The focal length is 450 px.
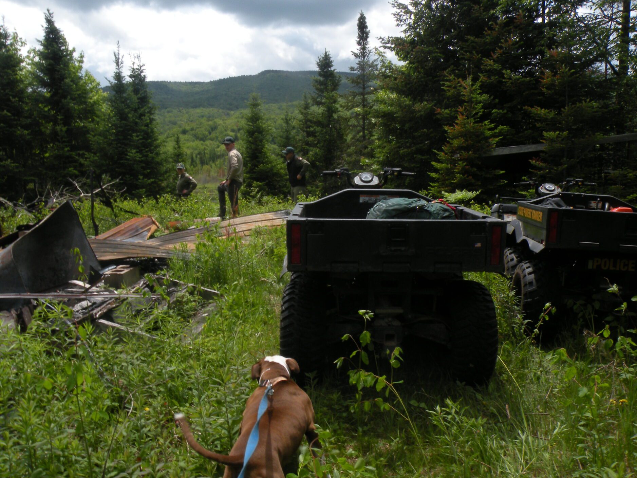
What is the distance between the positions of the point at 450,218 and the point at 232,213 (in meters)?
8.69

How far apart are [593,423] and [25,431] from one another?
2996mm

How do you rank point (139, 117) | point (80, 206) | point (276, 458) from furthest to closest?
point (139, 117)
point (80, 206)
point (276, 458)

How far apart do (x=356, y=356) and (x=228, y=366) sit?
1.42m

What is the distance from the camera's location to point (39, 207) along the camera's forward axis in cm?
1241

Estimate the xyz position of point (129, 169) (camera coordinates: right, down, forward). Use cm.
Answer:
(-1105, -407, 2651)

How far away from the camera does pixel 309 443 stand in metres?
2.63

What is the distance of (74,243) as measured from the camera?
5.45 metres

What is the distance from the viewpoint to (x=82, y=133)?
2964 cm

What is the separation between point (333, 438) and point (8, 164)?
29.4 metres

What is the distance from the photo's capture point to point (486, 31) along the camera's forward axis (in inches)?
601

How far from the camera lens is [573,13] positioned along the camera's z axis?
1539 cm

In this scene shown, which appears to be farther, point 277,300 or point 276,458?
point 277,300

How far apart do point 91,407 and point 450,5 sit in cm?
1827

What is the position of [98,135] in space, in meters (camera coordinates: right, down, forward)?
(-12.93, -6.04, 26.69)

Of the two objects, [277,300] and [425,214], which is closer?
[425,214]

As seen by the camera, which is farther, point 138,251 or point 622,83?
point 622,83

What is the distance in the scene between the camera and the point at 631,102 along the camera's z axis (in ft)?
42.7

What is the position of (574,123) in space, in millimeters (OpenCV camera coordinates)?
(7179, -3244, 12720)

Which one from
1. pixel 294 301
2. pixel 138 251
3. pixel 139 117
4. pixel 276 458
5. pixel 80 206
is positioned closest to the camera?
pixel 276 458

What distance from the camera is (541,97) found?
46.5ft

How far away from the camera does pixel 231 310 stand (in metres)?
4.97

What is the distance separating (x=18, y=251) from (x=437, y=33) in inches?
643
